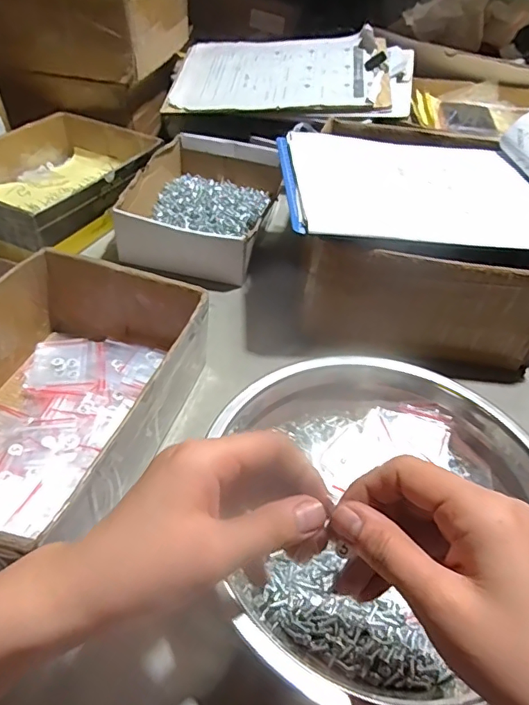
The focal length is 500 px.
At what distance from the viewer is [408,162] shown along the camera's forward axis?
22.63 inches

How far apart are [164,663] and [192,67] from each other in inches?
31.46

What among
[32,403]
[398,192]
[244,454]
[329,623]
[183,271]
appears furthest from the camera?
[183,271]

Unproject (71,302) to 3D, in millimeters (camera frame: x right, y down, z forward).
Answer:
(-184, -48, 484)

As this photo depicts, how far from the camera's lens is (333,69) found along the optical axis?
75.7 centimetres

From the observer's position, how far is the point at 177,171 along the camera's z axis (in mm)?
724

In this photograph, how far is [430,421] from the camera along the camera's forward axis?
1.347 feet

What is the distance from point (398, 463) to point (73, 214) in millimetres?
476

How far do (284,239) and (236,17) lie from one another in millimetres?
514

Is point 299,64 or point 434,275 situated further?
point 299,64

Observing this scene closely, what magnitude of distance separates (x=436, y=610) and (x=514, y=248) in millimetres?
344

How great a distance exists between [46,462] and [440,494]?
0.290 metres

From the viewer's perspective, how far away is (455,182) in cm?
54.6

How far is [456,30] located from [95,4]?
58.5 cm

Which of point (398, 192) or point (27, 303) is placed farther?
point (398, 192)

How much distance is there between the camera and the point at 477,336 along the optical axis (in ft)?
1.616

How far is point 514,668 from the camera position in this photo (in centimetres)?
18.9

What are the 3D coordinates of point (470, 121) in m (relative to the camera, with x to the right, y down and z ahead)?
(0.302, -0.340, 0.741)

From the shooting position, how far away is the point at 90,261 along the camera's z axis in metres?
0.443

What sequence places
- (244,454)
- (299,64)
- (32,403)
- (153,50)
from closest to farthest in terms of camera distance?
1. (244,454)
2. (32,403)
3. (153,50)
4. (299,64)

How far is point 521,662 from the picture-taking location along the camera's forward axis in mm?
189

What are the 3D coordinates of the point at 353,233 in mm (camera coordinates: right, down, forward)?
(77, -103, 436)
